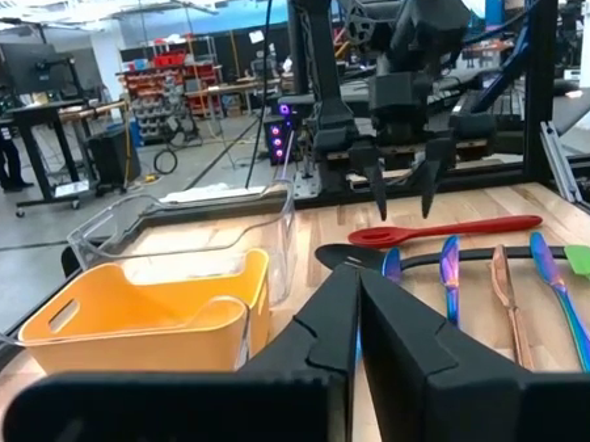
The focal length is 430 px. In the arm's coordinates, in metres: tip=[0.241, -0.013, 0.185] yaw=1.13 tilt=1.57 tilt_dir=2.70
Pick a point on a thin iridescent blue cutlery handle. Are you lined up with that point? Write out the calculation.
Thin iridescent blue cutlery handle: at (582, 341)
Going straight down, the gripper lands: below the image
Gap right in the image: about 0.192 m
Gap up in the image: about 0.202 m
Image right, in the arm's axes = (cos(yaw), sin(yaw)) = (cos(1.13), sin(1.13)) = (0.427, 0.904)
Image up, in the arm's axes = (-sin(yaw), cos(yaw)) = (-0.904, 0.427)
Move = gap right * image right + gap up * image up = 0.192 * (0.427, 0.904) + 0.202 * (-0.904, 0.427) = (-0.101, 0.260) m
Target = tip + move = (0.241, -0.013) + (-0.101, 0.260) = (0.140, 0.247) m
Distance to move = sqrt((-0.101)^2 + 0.260^2) = 0.279 m
Lined up (within 0.02 m)? 0.279 >= 0.02, so no
